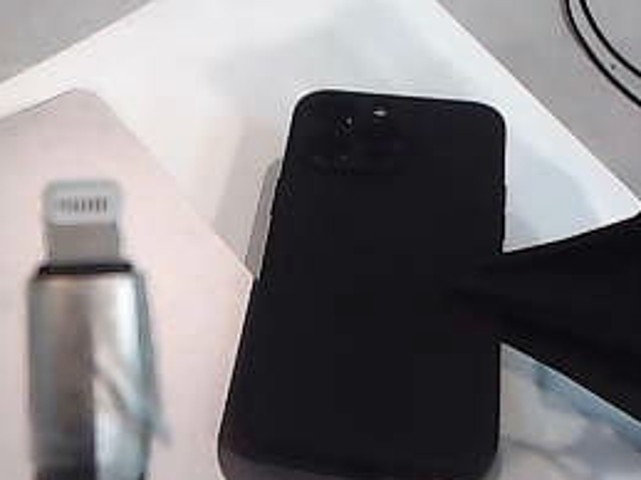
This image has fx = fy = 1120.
| nearer the camera, the spot at column 122, row 214 or the spot at column 632, row 58 | spot at column 122, row 214 |
| sensor-to-spot at column 35, row 25 distance (cm) | 135.3 |
| the spot at column 176, row 28 z distance from camera (cm) | 47.3 |
| depth at the spot at column 295, row 394 (cm) | 35.0 |
| the spot at column 172, row 411 z-depth (cm) | 35.2 |
| estimated depth of the spot at column 374, row 471 (cm) | 34.4 |
| Euclidean distance the spot at column 295, row 394 to the spot at column 35, row 25 (cm) | 110.5 |
